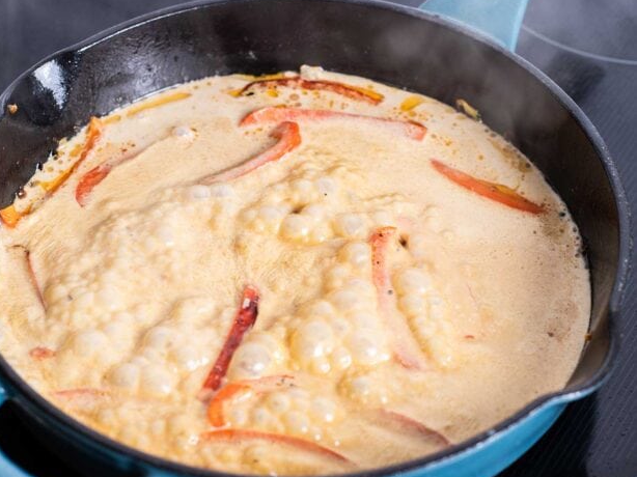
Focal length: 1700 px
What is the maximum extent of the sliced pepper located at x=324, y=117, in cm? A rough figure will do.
Tip to tip, the sliced pepper located at x=324, y=117 measures about 9 cm.
